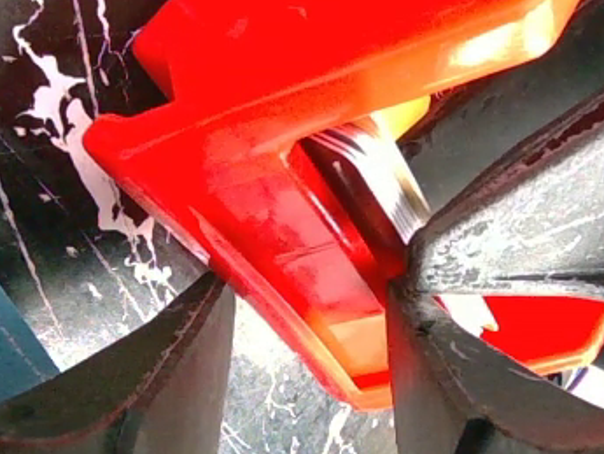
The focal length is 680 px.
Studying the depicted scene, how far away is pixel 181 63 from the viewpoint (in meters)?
0.116

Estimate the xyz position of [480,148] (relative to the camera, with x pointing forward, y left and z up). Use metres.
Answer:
(0.133, -0.035, 0.016)

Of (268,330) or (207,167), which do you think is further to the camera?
(268,330)

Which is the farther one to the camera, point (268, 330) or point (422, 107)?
point (268, 330)

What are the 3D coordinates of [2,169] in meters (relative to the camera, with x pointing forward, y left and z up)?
(0.120, 0.052, 0.010)

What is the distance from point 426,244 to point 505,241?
13mm

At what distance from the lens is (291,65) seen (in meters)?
0.098

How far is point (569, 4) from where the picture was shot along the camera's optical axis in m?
0.089

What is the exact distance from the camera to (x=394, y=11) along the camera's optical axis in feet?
0.303

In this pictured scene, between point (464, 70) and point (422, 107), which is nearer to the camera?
point (464, 70)

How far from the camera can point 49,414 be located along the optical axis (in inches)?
2.84

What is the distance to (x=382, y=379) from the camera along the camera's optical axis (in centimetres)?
16.5

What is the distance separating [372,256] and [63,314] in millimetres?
64

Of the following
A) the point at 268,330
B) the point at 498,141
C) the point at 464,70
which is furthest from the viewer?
the point at 268,330

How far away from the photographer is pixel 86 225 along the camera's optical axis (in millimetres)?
138

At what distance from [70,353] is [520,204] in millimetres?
96

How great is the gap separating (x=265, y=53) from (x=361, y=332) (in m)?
0.072

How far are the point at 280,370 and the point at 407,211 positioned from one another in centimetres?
9.8

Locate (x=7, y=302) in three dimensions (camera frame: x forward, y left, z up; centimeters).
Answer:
(11.3, 4.8, -1.2)

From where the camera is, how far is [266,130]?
10.2cm

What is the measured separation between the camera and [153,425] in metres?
0.076

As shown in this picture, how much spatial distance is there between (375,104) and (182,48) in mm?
40

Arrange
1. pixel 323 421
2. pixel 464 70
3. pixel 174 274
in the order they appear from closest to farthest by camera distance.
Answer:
pixel 464 70, pixel 174 274, pixel 323 421
